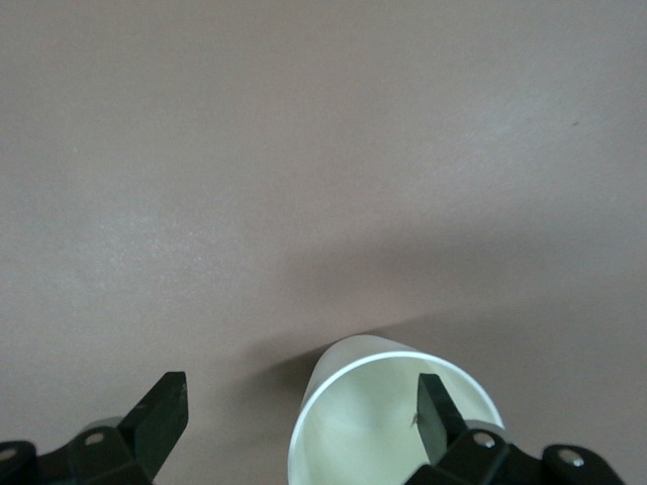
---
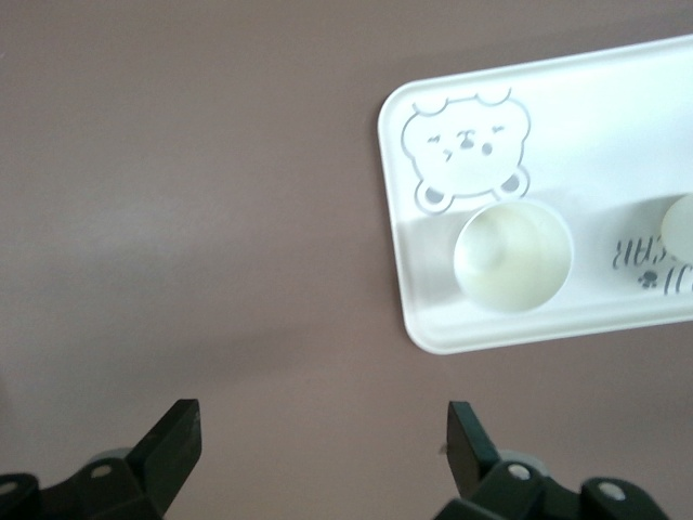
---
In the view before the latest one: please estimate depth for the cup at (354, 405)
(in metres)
0.215m
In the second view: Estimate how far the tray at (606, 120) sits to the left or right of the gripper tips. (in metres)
right: 0.215m
